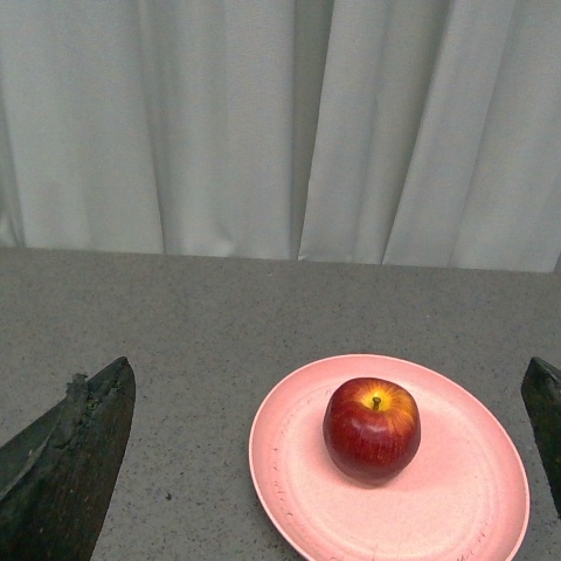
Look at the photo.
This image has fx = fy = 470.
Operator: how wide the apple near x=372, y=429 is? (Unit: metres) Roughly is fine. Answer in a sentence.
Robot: The apple near x=372, y=429 measures 0.07 metres across.
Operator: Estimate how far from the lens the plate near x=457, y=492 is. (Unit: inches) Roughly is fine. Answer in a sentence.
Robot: The plate near x=457, y=492 has a depth from the camera of 15 inches.
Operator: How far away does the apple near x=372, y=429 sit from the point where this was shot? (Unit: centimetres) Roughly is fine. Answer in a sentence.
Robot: Measured from the camera, the apple near x=372, y=429 is 35 centimetres away.
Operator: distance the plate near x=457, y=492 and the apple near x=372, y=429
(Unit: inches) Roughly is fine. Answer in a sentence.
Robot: The apple near x=372, y=429 lies at a distance from the plate near x=457, y=492 of about 4 inches.
